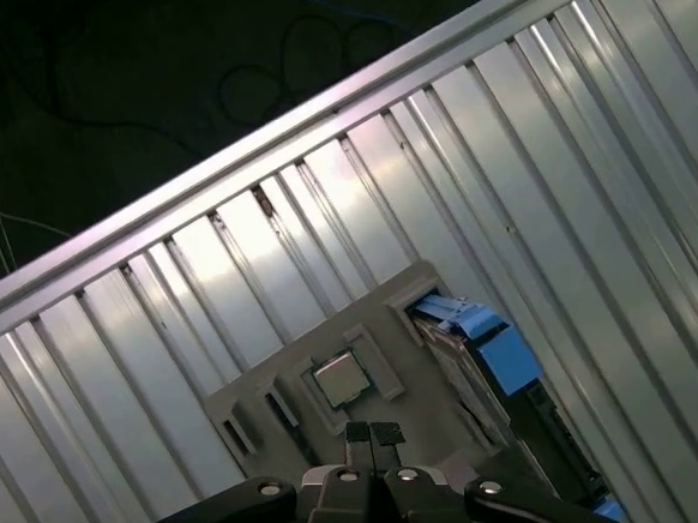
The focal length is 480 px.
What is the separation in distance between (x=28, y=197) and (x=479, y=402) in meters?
1.28

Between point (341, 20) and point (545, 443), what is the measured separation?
1226 mm

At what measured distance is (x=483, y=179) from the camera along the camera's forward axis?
387 mm

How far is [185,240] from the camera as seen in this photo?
370mm

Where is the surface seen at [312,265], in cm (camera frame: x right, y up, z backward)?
(-2.9, -0.3, -37.5)

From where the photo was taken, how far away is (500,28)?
387 millimetres

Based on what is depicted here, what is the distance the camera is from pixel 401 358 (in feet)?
1.21

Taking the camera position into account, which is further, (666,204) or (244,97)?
(244,97)

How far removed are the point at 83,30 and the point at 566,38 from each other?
1220 mm

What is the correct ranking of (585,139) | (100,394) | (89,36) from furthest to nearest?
1. (89,36)
2. (585,139)
3. (100,394)

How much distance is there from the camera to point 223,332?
14.63 inches

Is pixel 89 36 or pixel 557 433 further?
pixel 89 36

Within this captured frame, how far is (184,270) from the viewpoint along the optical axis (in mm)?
373

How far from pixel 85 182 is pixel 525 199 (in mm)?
1137

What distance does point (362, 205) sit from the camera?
1.240 feet

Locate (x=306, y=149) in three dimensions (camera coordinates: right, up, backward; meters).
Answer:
(-0.034, 0.089, -0.376)

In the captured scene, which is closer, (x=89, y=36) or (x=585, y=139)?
(x=585, y=139)

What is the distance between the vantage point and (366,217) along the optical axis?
1.240 ft

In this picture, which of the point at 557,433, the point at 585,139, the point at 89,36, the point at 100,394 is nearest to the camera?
the point at 557,433

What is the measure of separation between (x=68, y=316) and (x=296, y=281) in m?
0.18

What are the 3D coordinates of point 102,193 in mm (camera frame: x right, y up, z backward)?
(-620, 171, -1176)

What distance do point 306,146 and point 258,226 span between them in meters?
0.07

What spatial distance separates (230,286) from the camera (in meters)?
0.37
